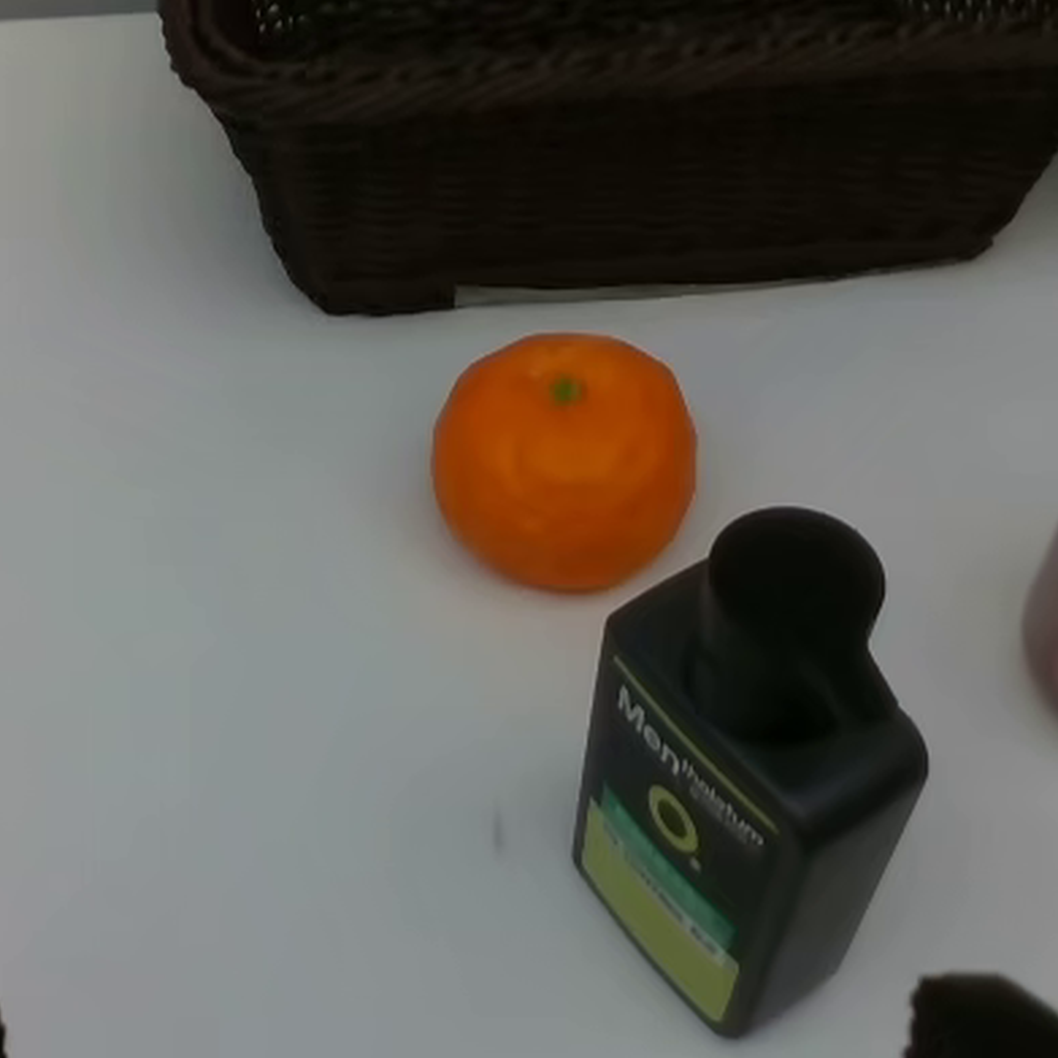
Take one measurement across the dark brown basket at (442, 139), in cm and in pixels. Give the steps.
Actual size ≈ 25.0 cm
Edges: (234, 146), (1056, 146)
Size in pixels = 1056 − 234 = 822 px
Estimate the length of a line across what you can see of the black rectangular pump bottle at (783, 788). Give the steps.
Actual size ≈ 8.3 cm
Edges: (641, 597), (869, 903)
Size in pixels = √((869 − 641)² + (903 − 597)²) = 382 px
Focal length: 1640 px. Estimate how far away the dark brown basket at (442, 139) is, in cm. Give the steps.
Distance from the camera = focal length × actual size ÷ size in pixels = 1640 × 25.0 ÷ 822 = 49.9 cm
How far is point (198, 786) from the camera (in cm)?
42.7
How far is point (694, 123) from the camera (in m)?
0.48
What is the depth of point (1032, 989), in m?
0.40
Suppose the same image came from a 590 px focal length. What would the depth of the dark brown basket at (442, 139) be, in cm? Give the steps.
Distance from the camera = focal length × actual size ÷ size in pixels = 590 × 25.0 ÷ 822 = 17.9 cm
